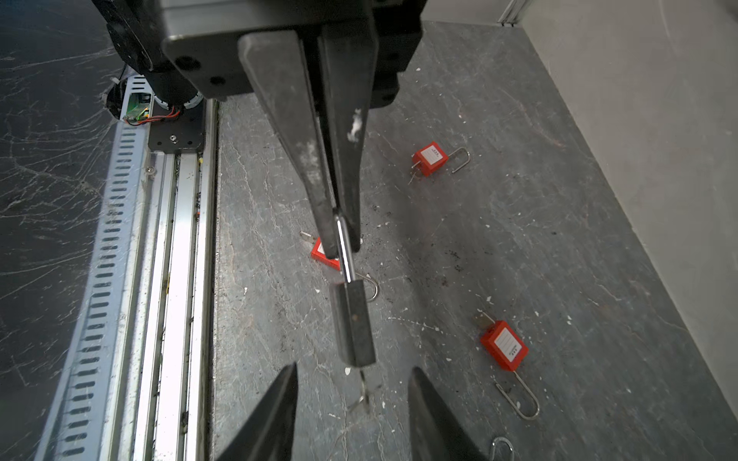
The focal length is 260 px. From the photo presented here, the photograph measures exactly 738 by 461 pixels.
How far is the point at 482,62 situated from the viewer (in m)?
0.575

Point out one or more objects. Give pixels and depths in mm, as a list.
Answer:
- key (362, 383): 313 mm

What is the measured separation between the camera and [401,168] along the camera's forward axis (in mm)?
437

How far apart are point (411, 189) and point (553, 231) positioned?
256mm

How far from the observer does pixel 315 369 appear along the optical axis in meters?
0.311

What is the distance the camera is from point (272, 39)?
84 millimetres

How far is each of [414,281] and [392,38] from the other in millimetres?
304

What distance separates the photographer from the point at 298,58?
0.087m

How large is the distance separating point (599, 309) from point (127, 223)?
68.7 cm

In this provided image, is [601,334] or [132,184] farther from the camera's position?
[601,334]

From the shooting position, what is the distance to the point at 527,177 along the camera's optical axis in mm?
475

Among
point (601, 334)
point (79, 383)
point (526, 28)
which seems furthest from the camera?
point (526, 28)

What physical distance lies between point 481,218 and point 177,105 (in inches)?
19.83

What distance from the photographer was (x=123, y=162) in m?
0.361

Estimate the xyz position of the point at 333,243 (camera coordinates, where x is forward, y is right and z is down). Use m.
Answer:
(0.111, -0.008, 0.005)

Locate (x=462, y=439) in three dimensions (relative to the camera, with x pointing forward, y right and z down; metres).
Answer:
(0.063, 0.027, 0.047)

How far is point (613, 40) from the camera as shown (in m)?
0.497

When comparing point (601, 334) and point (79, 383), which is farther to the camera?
point (601, 334)
